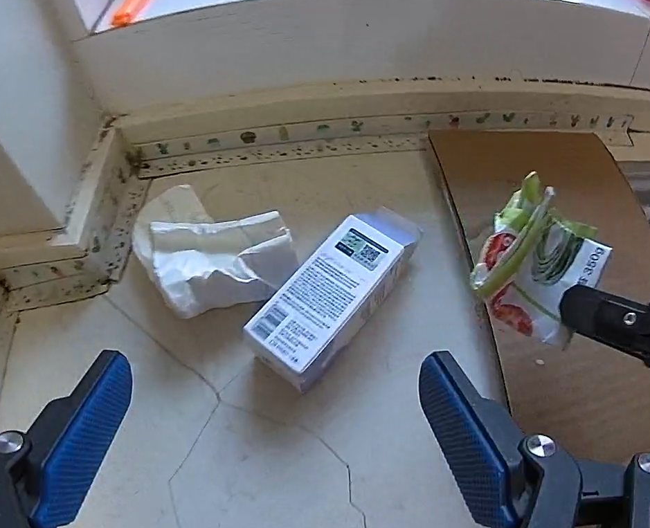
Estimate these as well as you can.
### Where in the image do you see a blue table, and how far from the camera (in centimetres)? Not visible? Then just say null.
null

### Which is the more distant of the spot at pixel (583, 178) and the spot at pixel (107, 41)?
spot at pixel (583, 178)

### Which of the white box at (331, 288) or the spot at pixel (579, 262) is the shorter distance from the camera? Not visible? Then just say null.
spot at pixel (579, 262)

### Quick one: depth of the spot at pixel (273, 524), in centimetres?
17.8

